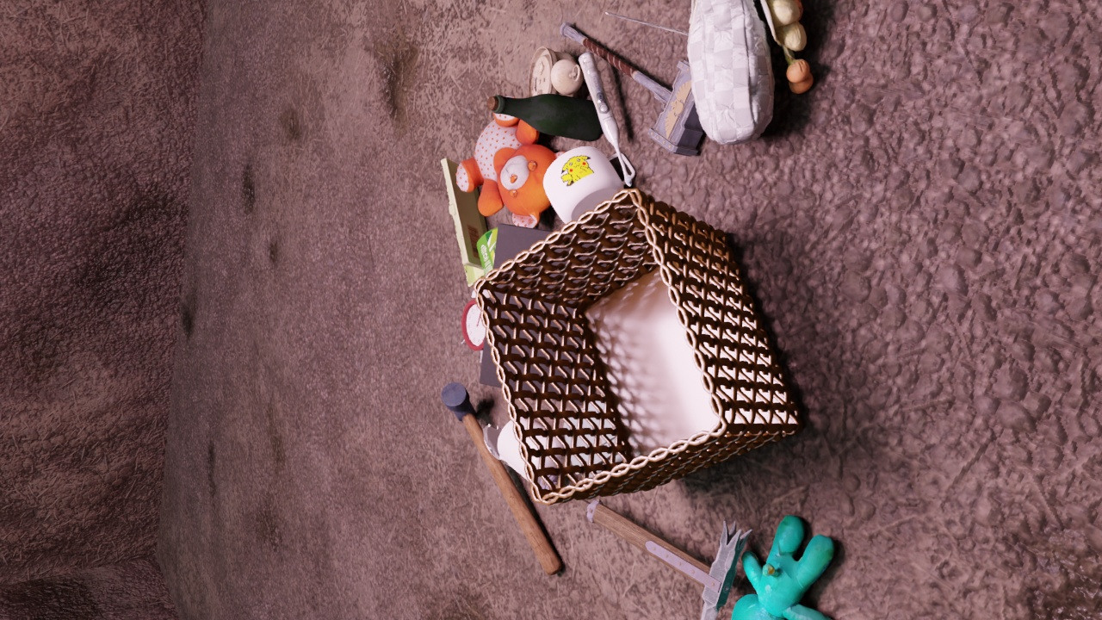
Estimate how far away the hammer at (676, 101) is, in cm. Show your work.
Opposite edges: (569, 24), (682, 155)
Physical size across the view ≈ 22.4 cm
Size in the image = sqrt((682 - 569)^2 + (155 - 24)^2) = 173 px
Focal length ≈ 790 px
Distance = focal length * physical size / size in the image = 790 * 22.4 / 173 = 102.3 cm
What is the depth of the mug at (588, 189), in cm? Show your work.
Opposite edges: (547, 198), (609, 160)
Physical size across the view ≈ 9.6 cm
Size in the image = sqrt((609 - 547)^2 + (198 - 160)^2) = 73 px
Distance = focal length * physical size / size in the image = 790 * 9.6 / 73 = 103.9 cm
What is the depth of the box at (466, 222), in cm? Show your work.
Opposite edges: (445, 158), (475, 280)
Physical size across the view ≈ 20.7 cm
Size in the image = sqrt((475 - 445)^2 + (280 - 158)^2) = 126 px
Distance = focal length * physical size / size in the image = 790 * 20.7 / 126 = 129.8 cm
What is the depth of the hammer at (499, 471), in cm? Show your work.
Opposite edges: (448, 383), (552, 573)
Physical size across the view ≈ 33.5 cm
Size in the image = sqrt((552 - 448)^2 + (573 - 383)^2) = 217 px
Distance = focal length * physical size / size in the image = 790 * 33.5 / 217 = 122.0 cm
